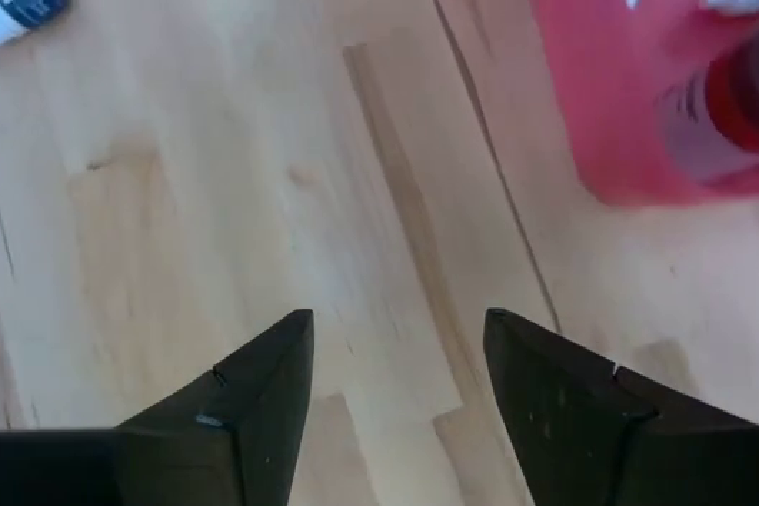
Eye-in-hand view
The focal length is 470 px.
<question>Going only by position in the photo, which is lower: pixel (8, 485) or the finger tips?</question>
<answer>pixel (8, 485)</answer>
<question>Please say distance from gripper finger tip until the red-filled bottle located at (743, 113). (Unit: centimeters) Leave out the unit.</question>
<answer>10.0</answer>
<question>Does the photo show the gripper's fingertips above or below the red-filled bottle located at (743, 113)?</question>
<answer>below</answer>
